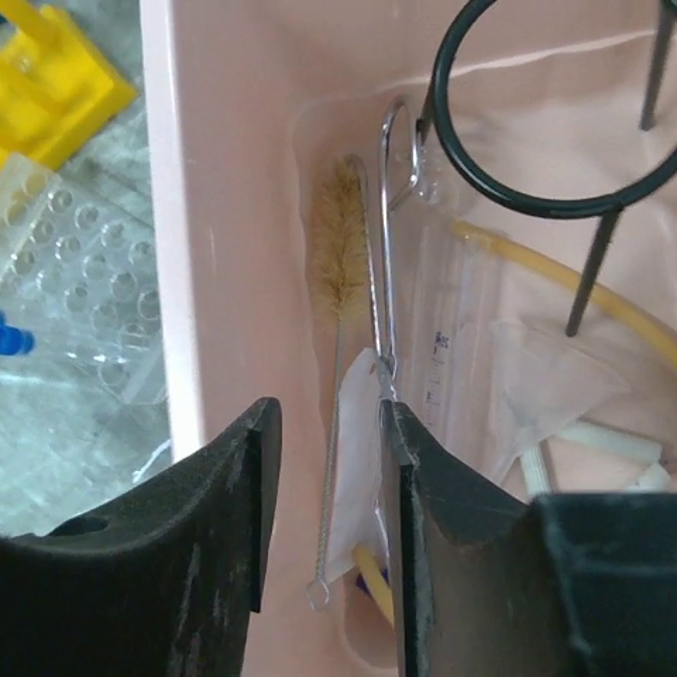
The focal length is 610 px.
[INFO] fingertips to the yellow tube rack near (47,90) (m): 0.307
